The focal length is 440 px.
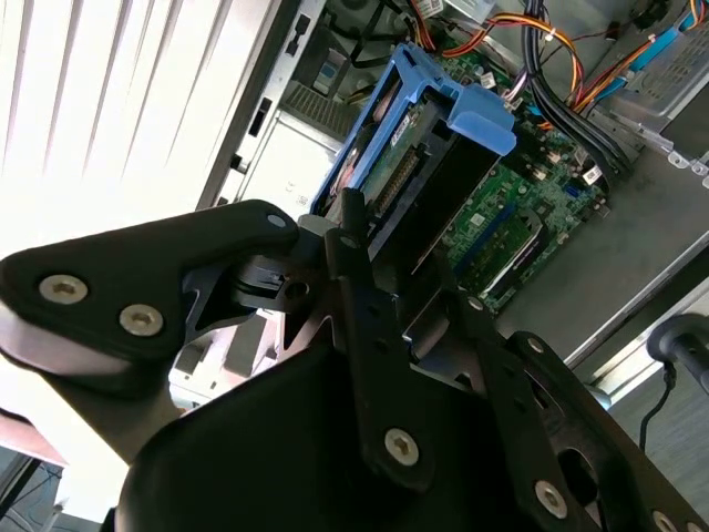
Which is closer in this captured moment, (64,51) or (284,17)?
(284,17)

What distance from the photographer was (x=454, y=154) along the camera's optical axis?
0.126 meters

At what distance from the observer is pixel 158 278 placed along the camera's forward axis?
0.078 metres

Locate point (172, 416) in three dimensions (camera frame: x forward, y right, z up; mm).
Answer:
(69, -29, -24)

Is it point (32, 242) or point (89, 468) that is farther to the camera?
point (32, 242)

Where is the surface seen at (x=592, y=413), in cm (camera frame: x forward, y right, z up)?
(9.9, 5.4, -3.4)

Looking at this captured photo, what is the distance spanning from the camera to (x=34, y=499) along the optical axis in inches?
86.03

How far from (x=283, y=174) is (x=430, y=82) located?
7.61 inches

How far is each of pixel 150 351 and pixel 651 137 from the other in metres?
0.369

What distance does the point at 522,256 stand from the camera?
1.386 ft

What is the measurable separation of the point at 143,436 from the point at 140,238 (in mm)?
37

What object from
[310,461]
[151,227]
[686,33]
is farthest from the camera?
[686,33]

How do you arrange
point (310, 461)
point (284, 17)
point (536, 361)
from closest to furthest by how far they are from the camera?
point (310, 461) < point (536, 361) < point (284, 17)

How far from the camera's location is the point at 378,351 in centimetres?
8.2

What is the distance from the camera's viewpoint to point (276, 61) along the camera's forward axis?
10.36 inches

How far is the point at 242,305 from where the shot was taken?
0.109m

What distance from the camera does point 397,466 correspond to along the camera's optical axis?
2.45 inches

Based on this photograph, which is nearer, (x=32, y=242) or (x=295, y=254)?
(x=295, y=254)

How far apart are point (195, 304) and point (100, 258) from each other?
23 millimetres

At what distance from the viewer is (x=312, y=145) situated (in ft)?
0.985

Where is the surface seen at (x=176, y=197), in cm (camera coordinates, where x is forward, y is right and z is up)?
(49.7, -20.1, 7.5)

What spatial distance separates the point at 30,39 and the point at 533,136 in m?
0.493
